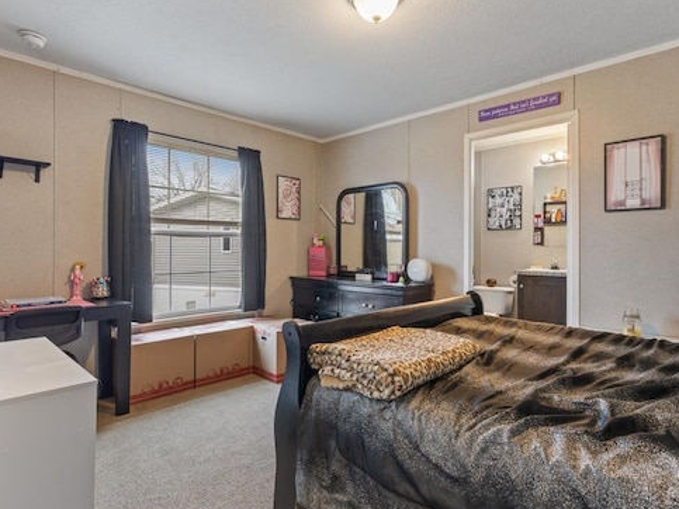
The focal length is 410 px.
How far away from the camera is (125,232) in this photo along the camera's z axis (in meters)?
3.35

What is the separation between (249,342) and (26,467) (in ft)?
8.67

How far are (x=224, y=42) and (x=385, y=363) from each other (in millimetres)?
2351

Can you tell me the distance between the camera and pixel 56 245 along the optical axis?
3.12 metres

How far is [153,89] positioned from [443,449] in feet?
11.8

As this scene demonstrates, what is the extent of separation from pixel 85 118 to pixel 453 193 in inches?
123

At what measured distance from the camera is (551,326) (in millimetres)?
2170

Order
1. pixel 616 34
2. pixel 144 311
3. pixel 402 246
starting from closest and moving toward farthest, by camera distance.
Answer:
pixel 616 34
pixel 144 311
pixel 402 246

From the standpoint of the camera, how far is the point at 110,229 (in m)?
3.35

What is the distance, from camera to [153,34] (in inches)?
101

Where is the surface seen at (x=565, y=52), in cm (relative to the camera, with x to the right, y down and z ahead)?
(155, -138, 278)

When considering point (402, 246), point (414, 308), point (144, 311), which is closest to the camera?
point (414, 308)

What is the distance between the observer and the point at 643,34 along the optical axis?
2529 mm

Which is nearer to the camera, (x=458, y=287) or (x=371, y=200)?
(x=458, y=287)

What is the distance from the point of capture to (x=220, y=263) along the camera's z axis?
4161 mm

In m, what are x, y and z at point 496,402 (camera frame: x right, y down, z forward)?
(0.47, 0.44, 1.23)

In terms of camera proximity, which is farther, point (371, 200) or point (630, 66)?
point (371, 200)

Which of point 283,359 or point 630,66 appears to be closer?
point 630,66

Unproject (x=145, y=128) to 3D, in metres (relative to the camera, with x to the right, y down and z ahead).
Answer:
(-1.63, -1.06, 3.49)

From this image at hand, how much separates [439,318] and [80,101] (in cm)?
312

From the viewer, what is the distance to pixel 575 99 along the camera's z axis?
10.0ft

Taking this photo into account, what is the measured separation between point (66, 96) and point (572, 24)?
3527 mm

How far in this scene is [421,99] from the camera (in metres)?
3.67
